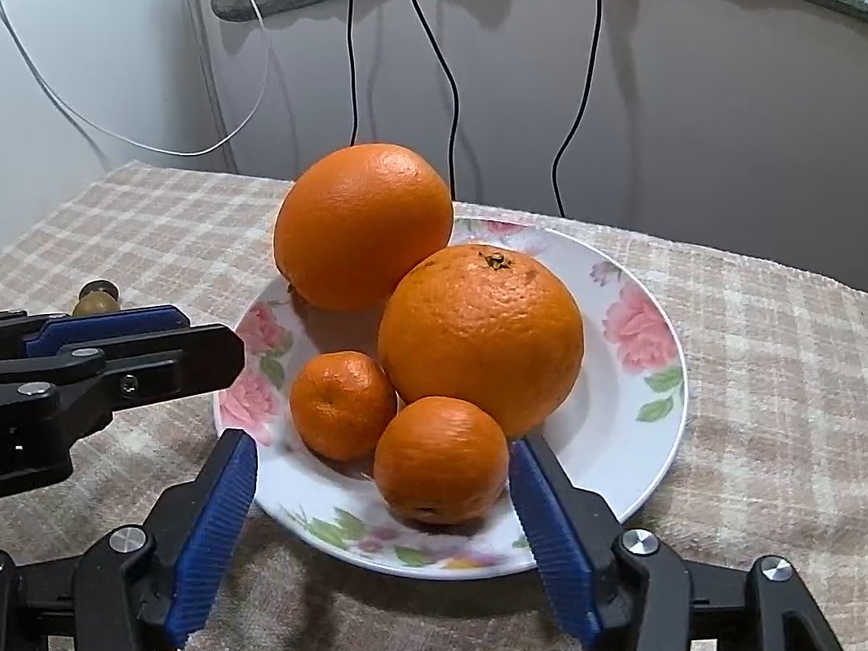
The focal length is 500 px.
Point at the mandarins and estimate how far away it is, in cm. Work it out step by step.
Pixel: (343, 403)
Opposite edges: (313, 453), (367, 356)
Size in pixels = sqrt((367 - 313)^2 + (453 - 356)^2) = 111 px
Actual size ≈ 3.8 cm
Depth = focal length * actual size / size in pixels = 500 * 3.8 / 111 = 17.1 cm
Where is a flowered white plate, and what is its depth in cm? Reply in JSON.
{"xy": [645, 444], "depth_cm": 14.6}
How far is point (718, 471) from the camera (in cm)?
15.8
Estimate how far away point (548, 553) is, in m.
0.08
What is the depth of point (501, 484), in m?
0.13
